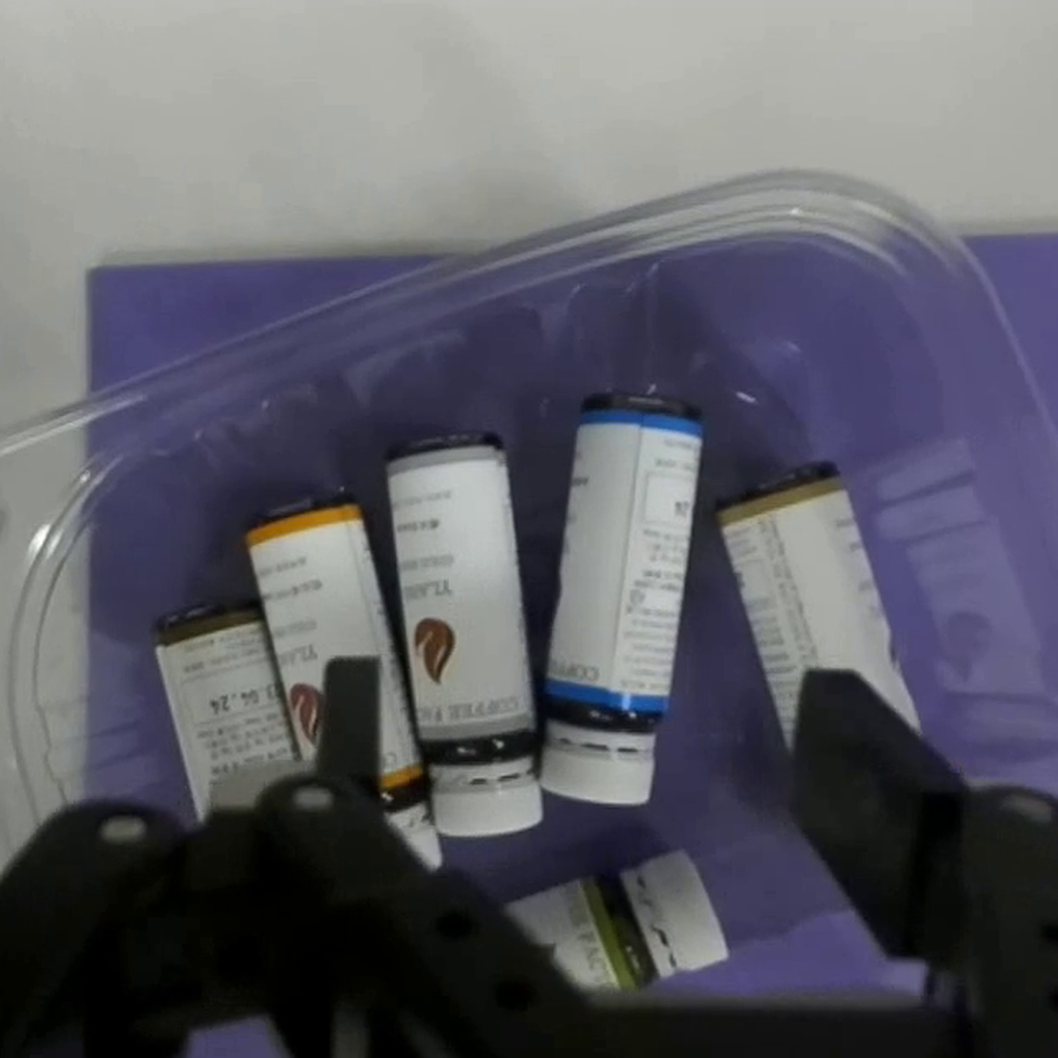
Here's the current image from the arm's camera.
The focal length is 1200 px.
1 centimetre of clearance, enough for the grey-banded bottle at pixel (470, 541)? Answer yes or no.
No.
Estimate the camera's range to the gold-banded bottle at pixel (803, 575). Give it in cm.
I'd say 22.3 centimetres.
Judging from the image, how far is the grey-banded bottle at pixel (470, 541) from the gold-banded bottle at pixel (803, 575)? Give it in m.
Roughly 0.062 metres.
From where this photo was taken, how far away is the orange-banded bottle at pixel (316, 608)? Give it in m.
About 0.232 metres from the camera.
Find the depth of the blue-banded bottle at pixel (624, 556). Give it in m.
0.226 metres or so.
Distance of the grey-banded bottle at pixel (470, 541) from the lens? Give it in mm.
I'd say 229 millimetres.
